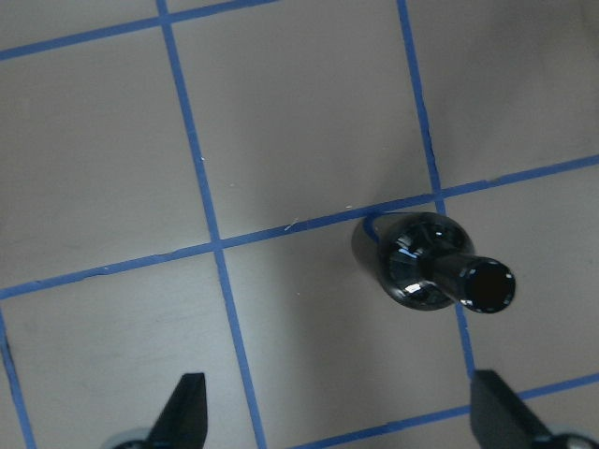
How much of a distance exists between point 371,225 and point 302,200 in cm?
7.6

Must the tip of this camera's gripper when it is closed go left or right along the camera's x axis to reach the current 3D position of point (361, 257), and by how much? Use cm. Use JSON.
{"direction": "right", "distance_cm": 5.0}

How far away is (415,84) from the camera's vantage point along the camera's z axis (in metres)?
0.456

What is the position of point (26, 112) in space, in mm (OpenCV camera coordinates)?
(-285, -115, 444)

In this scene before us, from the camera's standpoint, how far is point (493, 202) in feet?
1.527

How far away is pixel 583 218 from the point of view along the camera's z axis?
470 mm

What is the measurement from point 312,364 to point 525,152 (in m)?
0.324

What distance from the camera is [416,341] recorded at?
1.545 ft

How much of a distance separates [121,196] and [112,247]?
0.054 m

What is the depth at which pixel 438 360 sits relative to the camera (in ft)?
1.552

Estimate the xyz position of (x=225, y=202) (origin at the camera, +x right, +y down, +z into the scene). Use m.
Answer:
(-0.083, -0.022, 0.456)

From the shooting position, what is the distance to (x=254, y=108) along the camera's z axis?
0.452 metres

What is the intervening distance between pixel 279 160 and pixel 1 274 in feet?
1.034

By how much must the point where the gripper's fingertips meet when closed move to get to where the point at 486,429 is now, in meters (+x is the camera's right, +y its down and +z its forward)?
(0.045, 0.005, -0.027)

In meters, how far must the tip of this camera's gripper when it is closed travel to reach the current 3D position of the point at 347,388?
0.336

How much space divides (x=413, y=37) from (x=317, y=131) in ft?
0.459

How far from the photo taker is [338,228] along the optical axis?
1.513 feet

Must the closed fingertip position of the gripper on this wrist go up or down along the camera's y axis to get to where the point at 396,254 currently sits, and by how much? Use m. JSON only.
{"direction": "up", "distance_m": 0.037}

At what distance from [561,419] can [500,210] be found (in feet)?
0.806

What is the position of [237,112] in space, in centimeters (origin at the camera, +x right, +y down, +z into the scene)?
(-6.9, -11.6, 45.1)

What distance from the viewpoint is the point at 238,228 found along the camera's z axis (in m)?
0.458

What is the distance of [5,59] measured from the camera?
44.1 centimetres
